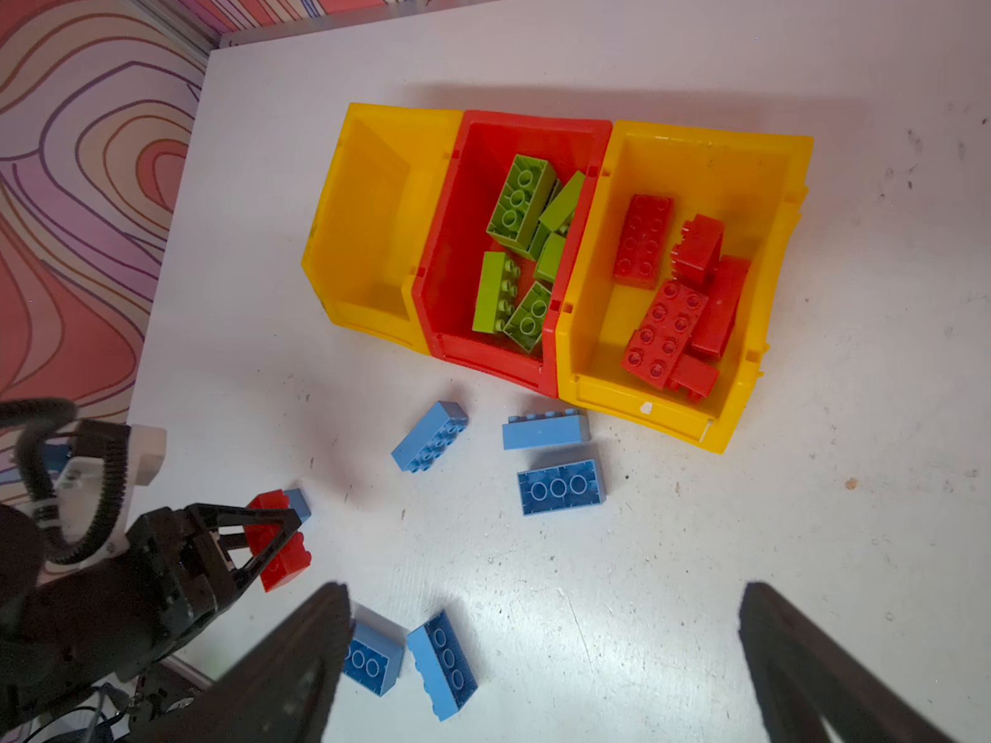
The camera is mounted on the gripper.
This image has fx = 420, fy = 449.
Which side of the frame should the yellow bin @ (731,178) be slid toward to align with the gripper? left
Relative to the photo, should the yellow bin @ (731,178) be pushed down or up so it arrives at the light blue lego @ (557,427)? down
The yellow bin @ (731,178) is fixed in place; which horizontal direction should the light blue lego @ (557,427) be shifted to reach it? right
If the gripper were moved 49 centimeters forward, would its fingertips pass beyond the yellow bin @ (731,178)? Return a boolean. true
